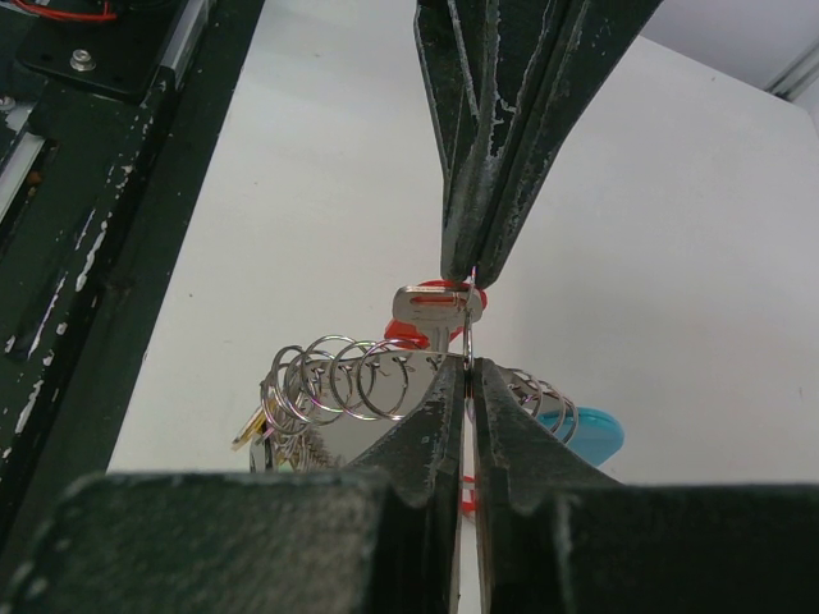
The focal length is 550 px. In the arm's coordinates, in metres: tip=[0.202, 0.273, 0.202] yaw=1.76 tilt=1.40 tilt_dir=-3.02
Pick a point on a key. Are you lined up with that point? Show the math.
Key: at (431, 307)
Where the gripper would land if lowered straight down: (345, 493)
Gap right in the picture ≈ -0.015 m, ignoring height (the point only appears right of the landing spot because of the viewpoint)
Gap up in the picture ≈ 0.011 m
Picture right, in the arm's axes = (cos(yaw), sin(yaw)) = (cos(1.76), sin(1.76)) = (-0.188, 0.982)
Picture up, in the arm's axes = (-sin(yaw), cos(yaw)) = (-0.982, -0.188)
Move = gap right × picture right + gap up × picture up = -0.015 × (-0.188, 0.982) + 0.011 × (-0.982, -0.188) = (-0.008, -0.017) m
New position = tip + move = (0.202, 0.273) + (-0.008, -0.017) = (0.194, 0.256) m
Distance to move = √((-0.008)² + (-0.017)²) = 0.019 m
Lined up (within 0.02 m)? 0.019 < 0.02, so yes
